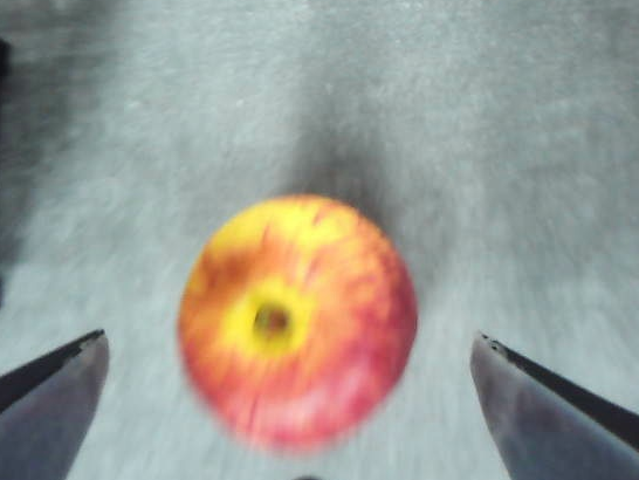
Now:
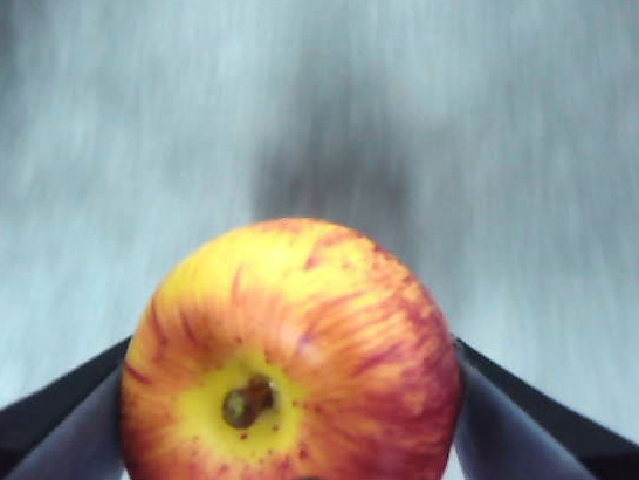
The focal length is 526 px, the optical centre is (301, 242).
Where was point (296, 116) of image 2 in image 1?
[292, 181]
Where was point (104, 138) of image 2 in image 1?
[135, 199]
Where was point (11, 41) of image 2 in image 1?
[62, 122]
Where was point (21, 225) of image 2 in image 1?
[58, 270]
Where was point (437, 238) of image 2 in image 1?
hidden
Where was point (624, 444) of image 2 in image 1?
on the gripper
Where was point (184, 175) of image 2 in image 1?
[199, 227]
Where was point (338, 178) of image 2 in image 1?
hidden
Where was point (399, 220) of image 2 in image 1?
hidden
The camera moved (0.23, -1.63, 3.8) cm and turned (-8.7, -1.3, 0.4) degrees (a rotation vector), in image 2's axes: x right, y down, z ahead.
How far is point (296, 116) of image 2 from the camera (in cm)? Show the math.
Match in image 1: (292, 181)
Lens distortion: small
With the camera's turn undone = (292, 181) rotated by (8.7, 1.3, -0.4) degrees = (303, 98)
Disparity in y = 98 − 116 = -18 px
Pixels from centre = 98 − 242 = -144 px
Depth = (focal length × move down − pixels from centre × move ahead) ÷ disparity = (526 × (-1.63) − (-144) × 3.8) ÷ (-18) = (-857.38 − (-547.2)) ÷ (-18) = -310.18 ÷ (-18) = 17.2 cm
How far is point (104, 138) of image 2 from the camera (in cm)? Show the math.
Match in image 1: (135, 199)
Lens distortion: small
With the camera's turn undone = (135, 199) rotated by (8.7, 1.3, -0.4) degrees = (144, 119)
Disparity in x = 144 − 104 = 40 px
Pixels from centre = 144 − 301 = -157 px
Depth = (focal length × move right − pixels from centre × move ahead) ÷ disparity = (526 × 0.23 − (-157) × 3.8) ÷ 40 = (120.98 − (-596.6)) ÷ 40 = 717.58 ÷ 40 = 17.9 cm
